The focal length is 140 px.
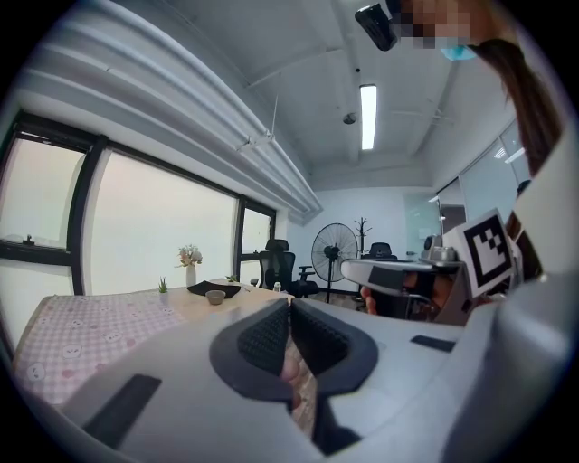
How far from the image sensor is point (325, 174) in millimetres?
3467

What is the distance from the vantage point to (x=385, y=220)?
2698 millimetres

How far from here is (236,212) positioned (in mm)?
1871

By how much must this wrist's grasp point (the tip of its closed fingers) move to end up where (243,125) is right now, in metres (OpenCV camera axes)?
(-0.364, -0.892, 0.776)

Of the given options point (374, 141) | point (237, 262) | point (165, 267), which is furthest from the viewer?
point (374, 141)

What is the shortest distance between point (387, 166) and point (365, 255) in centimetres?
247.6

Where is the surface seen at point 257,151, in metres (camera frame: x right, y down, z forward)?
(-0.322, -0.814, 1.250)

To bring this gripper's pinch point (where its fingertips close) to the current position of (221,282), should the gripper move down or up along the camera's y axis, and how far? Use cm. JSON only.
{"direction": "down", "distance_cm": 40.4}

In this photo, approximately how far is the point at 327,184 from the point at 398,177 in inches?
71.39

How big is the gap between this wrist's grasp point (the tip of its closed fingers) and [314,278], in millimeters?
3327

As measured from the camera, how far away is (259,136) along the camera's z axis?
1.00 m

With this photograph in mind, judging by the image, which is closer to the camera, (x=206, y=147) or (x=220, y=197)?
(x=206, y=147)

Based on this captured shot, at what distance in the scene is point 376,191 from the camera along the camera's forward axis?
2858 millimetres

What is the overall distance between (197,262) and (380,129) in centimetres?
369.1

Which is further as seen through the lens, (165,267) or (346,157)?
(346,157)

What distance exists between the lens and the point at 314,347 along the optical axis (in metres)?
0.07

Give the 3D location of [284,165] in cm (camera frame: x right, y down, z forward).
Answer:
(-5.4, -76.6, 149.8)

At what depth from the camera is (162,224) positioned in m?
1.01

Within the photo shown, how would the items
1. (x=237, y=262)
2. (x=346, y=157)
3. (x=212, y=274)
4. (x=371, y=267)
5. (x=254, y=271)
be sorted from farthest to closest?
(x=346, y=157)
(x=254, y=271)
(x=237, y=262)
(x=212, y=274)
(x=371, y=267)

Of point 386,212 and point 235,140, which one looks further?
point 386,212

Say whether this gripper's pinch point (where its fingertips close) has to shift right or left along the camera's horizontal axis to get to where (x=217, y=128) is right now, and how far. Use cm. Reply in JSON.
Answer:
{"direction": "left", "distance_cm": 59.0}

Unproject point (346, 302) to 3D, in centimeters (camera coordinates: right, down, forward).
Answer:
(116.2, 145.5, 248.6)

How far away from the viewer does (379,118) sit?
1.84 meters

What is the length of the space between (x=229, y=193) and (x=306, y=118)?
1960 millimetres

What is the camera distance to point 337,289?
2962mm

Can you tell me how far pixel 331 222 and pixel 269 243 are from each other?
1845 mm

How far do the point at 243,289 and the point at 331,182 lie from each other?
10.774 ft
